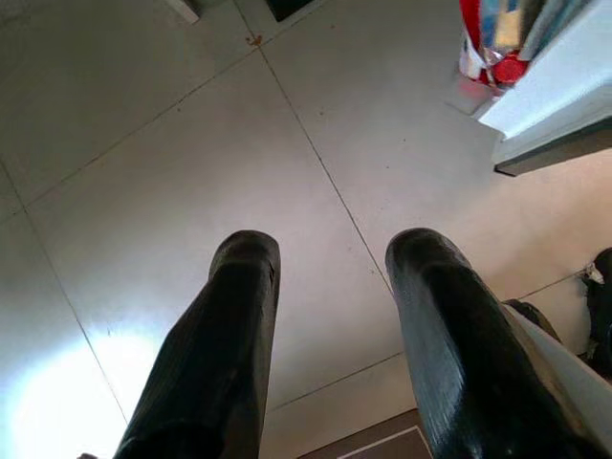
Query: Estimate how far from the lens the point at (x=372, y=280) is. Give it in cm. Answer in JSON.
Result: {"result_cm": 64.1}
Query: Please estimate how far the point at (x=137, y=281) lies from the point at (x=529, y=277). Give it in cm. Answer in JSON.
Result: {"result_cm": 66.9}
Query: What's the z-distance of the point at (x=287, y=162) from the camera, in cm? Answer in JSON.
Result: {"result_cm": 65.8}
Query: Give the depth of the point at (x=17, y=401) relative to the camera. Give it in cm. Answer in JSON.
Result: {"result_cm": 78.6}
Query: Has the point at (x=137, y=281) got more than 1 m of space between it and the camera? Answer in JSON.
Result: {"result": false}
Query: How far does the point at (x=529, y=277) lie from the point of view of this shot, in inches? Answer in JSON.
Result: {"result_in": 23.3}
